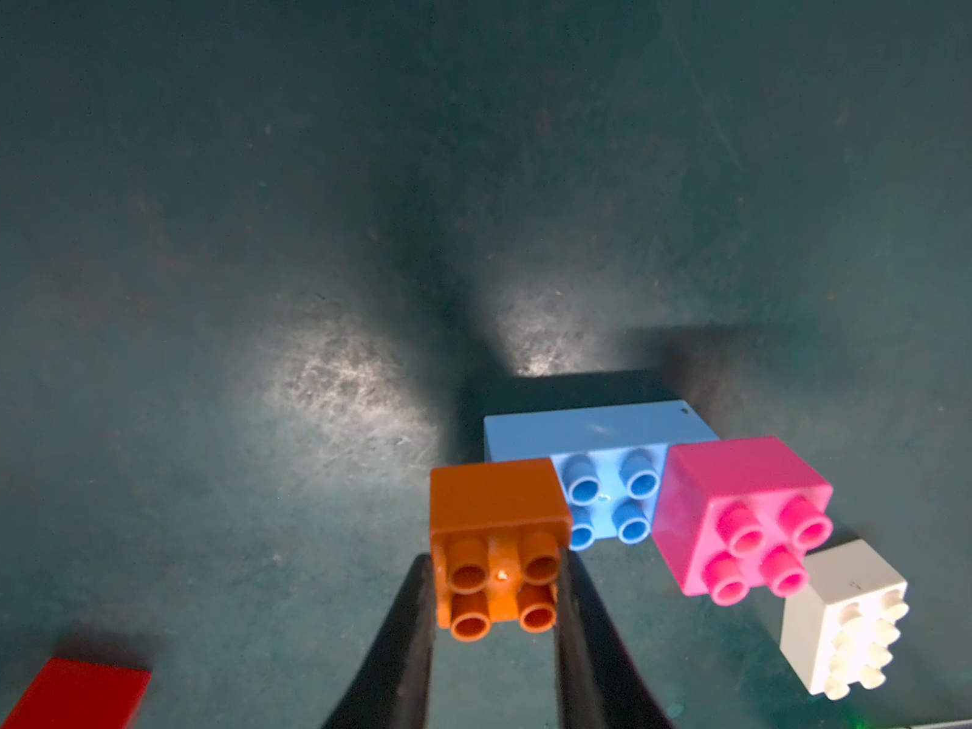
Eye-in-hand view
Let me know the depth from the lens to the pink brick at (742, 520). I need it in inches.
Roughly 3.6in
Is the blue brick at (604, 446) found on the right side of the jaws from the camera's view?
Yep
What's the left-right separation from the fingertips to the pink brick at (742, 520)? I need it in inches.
2.2in to the right
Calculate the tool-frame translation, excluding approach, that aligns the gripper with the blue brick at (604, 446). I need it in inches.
1.1in to the right and 0.8in up
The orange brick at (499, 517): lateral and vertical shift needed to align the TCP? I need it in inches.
0.0in to the right and 0.9in up
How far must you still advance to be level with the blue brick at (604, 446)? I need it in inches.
Roughly 0.9in
